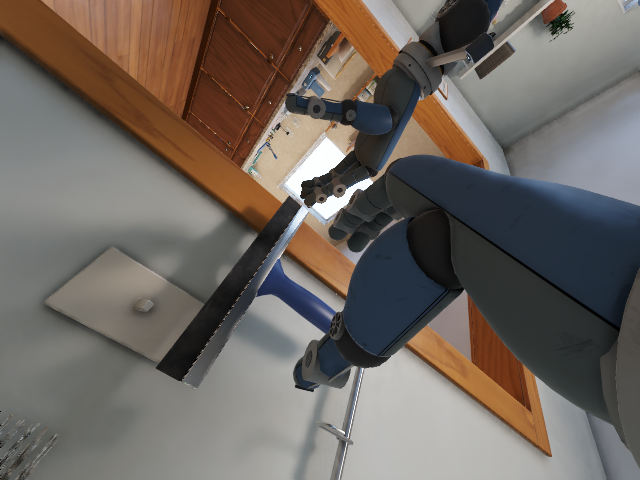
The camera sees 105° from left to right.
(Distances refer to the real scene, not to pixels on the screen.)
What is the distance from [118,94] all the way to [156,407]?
36.9cm

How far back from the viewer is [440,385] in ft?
1.603

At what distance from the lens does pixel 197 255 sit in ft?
1.017

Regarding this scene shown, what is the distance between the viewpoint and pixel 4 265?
0.696 ft

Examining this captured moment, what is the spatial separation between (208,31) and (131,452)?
2772 mm

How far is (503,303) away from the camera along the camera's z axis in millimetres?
75

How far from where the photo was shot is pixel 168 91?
224.1cm

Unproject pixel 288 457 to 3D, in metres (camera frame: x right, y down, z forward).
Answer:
(-0.036, 0.250, 0.283)

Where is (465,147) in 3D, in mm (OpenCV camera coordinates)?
(893, -568, 1513)

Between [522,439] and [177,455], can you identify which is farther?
[522,439]

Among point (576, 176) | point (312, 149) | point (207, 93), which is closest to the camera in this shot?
point (576, 176)

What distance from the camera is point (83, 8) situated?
1216 millimetres

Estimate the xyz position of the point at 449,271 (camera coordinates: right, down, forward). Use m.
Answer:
(0.054, 0.013, 0.103)

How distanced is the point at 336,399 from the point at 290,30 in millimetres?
2292

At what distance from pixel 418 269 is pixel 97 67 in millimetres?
449

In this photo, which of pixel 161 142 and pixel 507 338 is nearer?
pixel 507 338

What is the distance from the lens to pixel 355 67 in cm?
223.7

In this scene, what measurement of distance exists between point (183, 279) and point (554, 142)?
8.583 feet

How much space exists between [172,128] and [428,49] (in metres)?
0.402

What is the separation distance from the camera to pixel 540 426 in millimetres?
637

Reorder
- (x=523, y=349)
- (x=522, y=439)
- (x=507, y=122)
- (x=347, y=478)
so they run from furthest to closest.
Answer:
1. (x=507, y=122)
2. (x=522, y=439)
3. (x=347, y=478)
4. (x=523, y=349)

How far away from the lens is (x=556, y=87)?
1.889m

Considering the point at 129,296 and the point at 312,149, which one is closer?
the point at 129,296
